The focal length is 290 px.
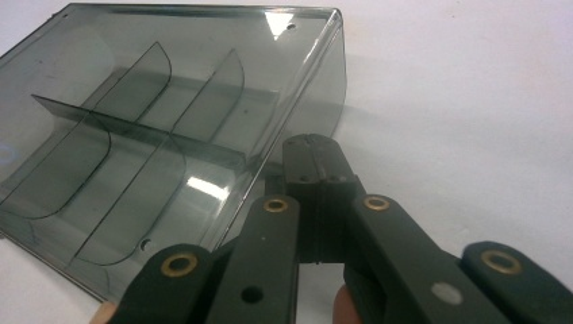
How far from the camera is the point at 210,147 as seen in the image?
0.143m

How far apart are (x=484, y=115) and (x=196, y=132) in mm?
137

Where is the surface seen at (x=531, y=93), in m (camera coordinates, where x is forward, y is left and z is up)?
(0.131, -0.111, 0.031)

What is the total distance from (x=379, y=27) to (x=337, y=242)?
0.500 ft

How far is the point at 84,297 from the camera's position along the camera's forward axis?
0.118 meters

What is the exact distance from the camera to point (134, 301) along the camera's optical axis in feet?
0.161

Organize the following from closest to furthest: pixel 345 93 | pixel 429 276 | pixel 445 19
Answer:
pixel 429 276
pixel 345 93
pixel 445 19

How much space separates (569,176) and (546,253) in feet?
0.110

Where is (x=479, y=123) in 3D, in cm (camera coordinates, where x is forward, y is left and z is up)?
(12.9, -8.6, 1.7)

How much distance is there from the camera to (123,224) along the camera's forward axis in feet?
0.423

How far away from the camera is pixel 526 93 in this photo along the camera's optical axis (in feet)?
0.433

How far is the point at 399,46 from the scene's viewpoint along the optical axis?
0.552 feet

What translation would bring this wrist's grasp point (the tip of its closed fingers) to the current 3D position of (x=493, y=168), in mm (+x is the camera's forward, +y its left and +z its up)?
(4, -75, 6)

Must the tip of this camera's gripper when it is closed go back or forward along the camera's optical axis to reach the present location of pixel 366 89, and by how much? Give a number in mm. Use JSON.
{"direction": "forward", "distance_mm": 43}

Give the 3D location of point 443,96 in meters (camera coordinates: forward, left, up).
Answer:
(0.142, -0.077, 0.032)

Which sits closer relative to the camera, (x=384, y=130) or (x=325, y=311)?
(x=325, y=311)

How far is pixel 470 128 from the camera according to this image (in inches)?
5.07

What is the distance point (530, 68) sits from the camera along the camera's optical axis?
13.9 cm

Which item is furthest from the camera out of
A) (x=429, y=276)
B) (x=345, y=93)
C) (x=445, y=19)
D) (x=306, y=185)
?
(x=445, y=19)

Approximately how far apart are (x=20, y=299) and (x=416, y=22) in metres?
0.253

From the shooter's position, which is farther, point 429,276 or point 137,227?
point 137,227

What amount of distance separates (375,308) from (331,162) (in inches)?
1.61

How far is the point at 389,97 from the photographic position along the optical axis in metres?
0.149

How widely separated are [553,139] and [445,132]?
0.128ft

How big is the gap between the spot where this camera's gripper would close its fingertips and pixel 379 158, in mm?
39

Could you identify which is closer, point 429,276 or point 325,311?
point 429,276

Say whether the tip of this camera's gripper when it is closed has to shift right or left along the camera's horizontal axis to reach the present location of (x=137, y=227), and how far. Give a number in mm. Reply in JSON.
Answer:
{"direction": "left", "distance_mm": 73}
